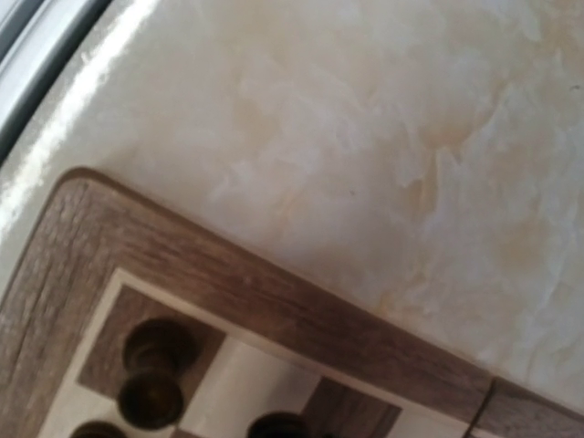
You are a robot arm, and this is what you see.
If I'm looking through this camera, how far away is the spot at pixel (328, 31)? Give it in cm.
14.3 centimeters
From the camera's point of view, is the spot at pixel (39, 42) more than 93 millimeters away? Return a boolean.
true
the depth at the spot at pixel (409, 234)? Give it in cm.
15.6 centimeters
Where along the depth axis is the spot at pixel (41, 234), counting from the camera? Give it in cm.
10.7 centimeters
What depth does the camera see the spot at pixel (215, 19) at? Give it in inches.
5.3 inches
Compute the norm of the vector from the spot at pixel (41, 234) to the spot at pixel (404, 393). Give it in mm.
111 millimeters
